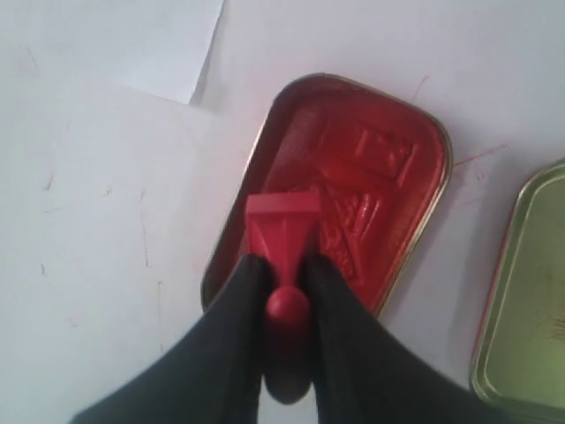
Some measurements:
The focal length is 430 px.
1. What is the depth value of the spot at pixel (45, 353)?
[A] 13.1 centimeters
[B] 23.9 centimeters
[B] 23.9 centimeters
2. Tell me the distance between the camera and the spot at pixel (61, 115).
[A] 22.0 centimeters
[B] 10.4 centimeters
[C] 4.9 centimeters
[A] 22.0 centimeters
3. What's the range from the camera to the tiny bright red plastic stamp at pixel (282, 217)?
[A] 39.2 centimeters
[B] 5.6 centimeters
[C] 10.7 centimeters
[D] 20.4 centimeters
[C] 10.7 centimeters
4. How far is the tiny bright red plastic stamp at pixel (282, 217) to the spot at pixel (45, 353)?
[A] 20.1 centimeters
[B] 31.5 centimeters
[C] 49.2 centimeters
[A] 20.1 centimeters
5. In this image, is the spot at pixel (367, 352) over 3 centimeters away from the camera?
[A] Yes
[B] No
[A] Yes
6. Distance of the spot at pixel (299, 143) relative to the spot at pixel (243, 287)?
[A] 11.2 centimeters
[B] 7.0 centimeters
[A] 11.2 centimeters
